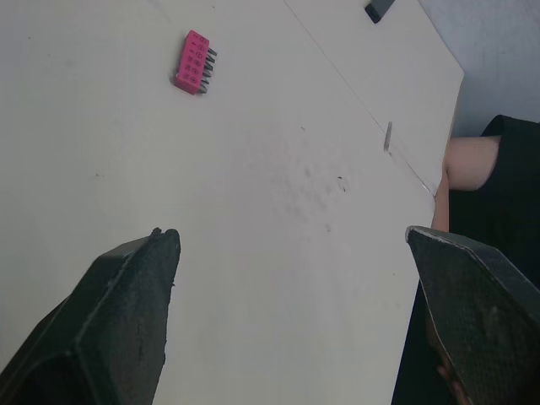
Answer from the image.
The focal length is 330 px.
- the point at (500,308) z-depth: 6.2 cm
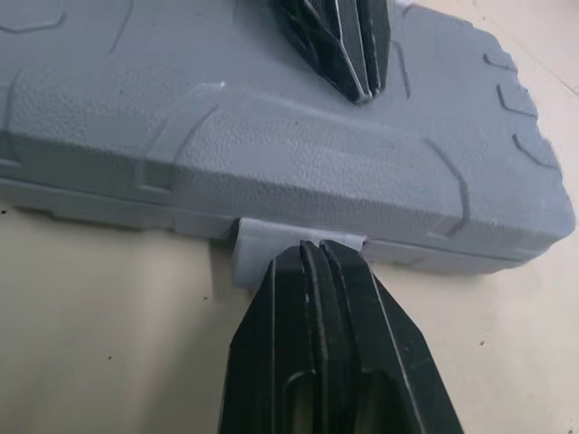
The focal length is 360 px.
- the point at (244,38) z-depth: 10.9 cm
